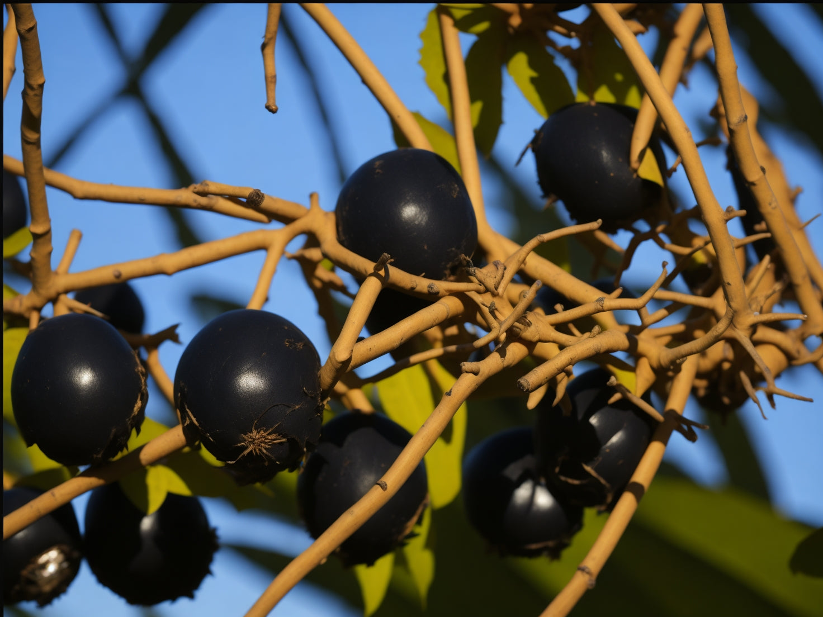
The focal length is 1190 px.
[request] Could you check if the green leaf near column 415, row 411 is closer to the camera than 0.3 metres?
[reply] Yes
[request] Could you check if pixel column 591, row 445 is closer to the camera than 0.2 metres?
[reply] Yes
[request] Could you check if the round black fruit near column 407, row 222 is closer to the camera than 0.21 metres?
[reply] Yes
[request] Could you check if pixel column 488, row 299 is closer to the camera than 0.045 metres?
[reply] No
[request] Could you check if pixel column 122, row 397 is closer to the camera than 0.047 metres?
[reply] No
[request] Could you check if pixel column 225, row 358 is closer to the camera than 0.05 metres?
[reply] No
